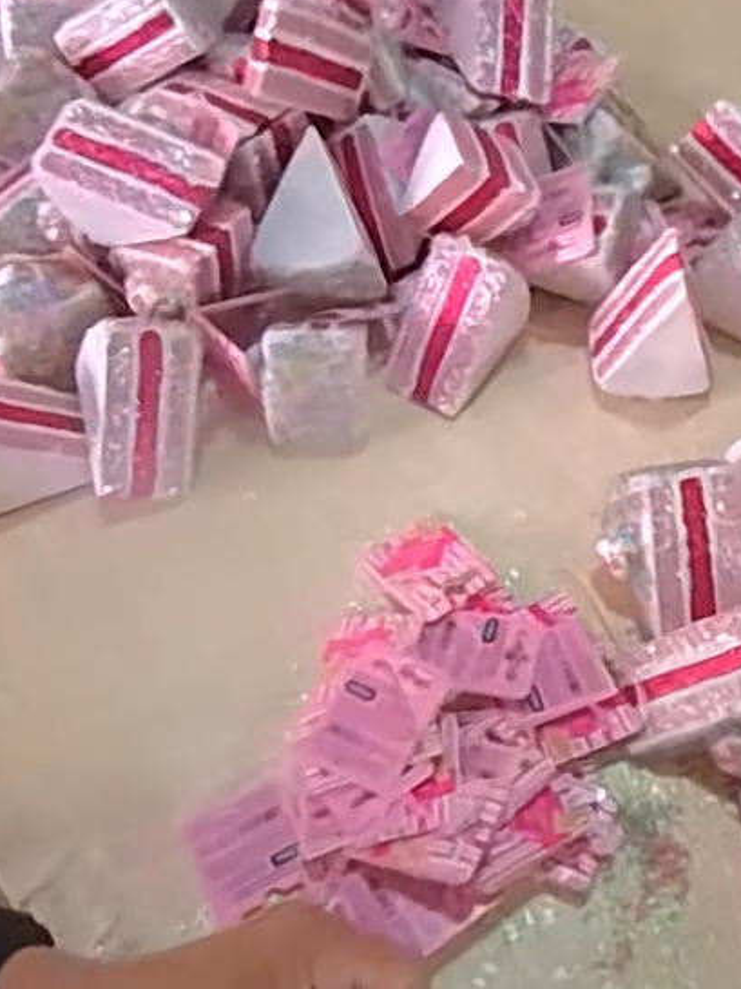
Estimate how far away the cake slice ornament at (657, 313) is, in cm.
60.9
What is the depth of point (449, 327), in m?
0.584
